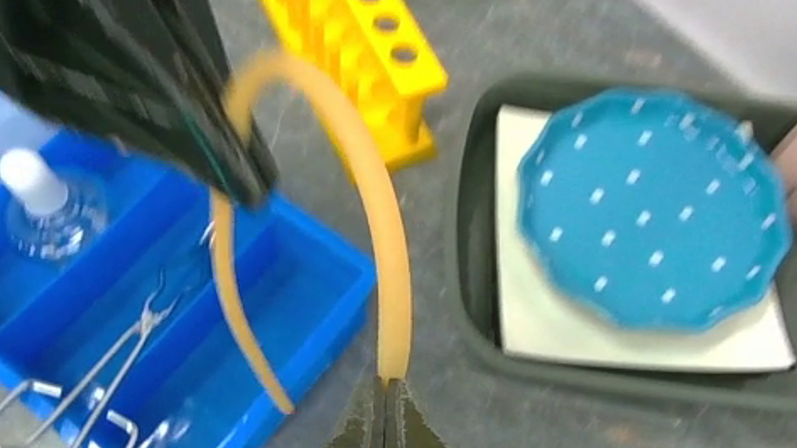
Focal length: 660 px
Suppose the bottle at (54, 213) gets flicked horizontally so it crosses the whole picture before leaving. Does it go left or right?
right
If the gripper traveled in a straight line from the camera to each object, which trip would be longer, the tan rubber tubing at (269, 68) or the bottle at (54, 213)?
the bottle
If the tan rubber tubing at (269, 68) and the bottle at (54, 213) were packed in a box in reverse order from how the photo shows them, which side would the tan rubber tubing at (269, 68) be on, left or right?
left
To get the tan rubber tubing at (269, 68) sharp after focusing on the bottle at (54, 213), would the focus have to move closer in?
yes
